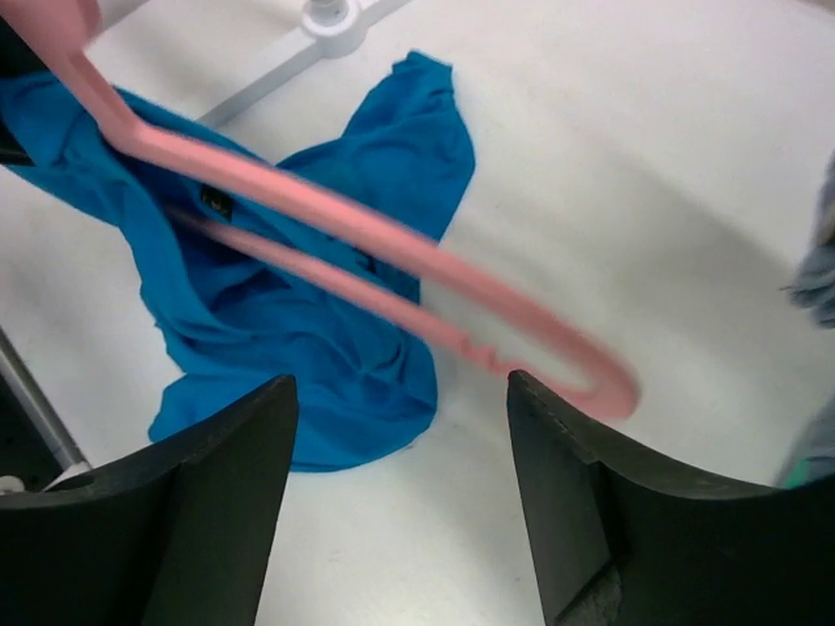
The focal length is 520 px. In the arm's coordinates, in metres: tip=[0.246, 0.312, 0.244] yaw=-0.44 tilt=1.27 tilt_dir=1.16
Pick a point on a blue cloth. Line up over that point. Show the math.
Blue cloth: pixel (239, 320)
Where the gripper would land: (448, 468)
Error right in the picture ≈ -0.132 m
Error up in the picture ≈ 0.090 m
Picture right, in the arm's axes = (cos(yaw), sin(yaw)) = (cos(-0.44), sin(-0.44)) = (0.905, -0.426)
Picture up, in the arm's axes = (-sin(yaw), cos(yaw)) = (0.426, 0.905)
Move = error right × picture right + error up × picture up = -0.132 × (0.905, -0.426) + 0.090 × (0.426, 0.905) = (-0.081, 0.138) m
Target = tip + move = (0.246, 0.312) + (-0.081, 0.138) = (0.165, 0.450) m
Distance to move = √((-0.081)² + 0.138²) = 0.160 m
Lined up before the move (within 0.02 m)? 0.160 ≥ 0.02, so no
